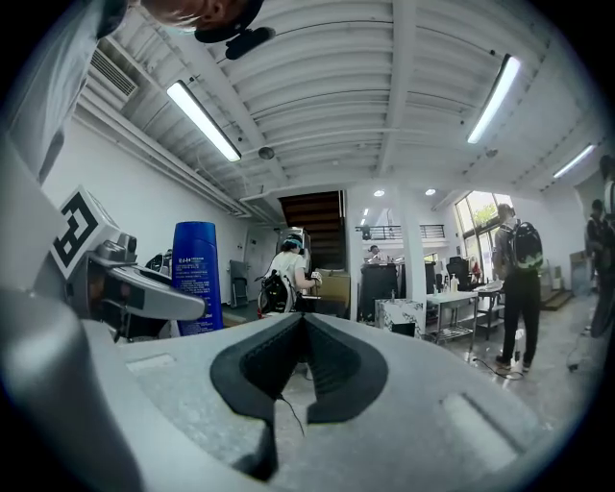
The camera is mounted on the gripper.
Give the 3D distance separating the bottle at pixel (196, 280) and the spot at (409, 326). (Unit: meters)
=> 1.87 metres
At what distance from the camera does the bottle at pixel (196, 280) appear? (Unit: meters)
=> 0.13 metres
quick check: the spot at (248, 165) or the spot at (264, 231) closer to cam?
=> the spot at (248, 165)
Let me know the depth of the spot at (272, 282). (Unit: meters)
=> 1.32 metres
does the spot at (415, 138) sit further than 0.7 metres away from the lens
=> yes
Is it more than 0.68 metres from the camera to the spot at (409, 326)?
=> yes
i need the depth for the spot at (316, 174)
(Unit: meters)
=> 2.47 metres
